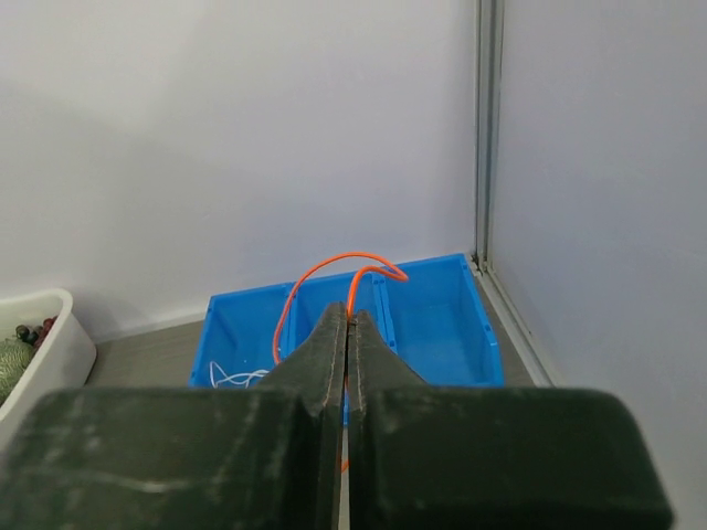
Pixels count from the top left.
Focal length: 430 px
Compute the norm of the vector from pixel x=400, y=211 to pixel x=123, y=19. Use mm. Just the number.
537
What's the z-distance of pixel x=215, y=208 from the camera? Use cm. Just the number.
78.6
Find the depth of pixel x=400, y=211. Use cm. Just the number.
84.8
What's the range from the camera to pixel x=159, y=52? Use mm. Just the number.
618
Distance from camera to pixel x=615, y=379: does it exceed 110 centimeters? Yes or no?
no
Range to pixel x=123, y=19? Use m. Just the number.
0.588
